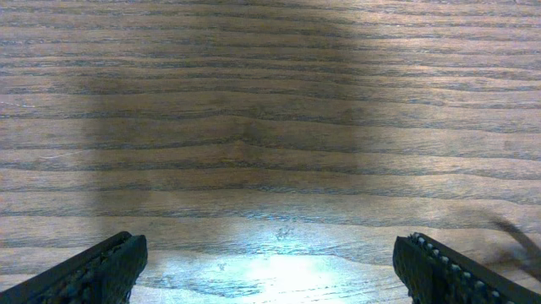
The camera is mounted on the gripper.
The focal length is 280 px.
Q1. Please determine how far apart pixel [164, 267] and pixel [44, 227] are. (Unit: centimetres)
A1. About 5.2 cm.

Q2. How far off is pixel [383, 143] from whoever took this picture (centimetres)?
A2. The camera is 12.9 cm from pixel [383, 143].

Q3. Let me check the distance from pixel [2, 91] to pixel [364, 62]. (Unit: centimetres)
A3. They're about 15.4 cm apart.

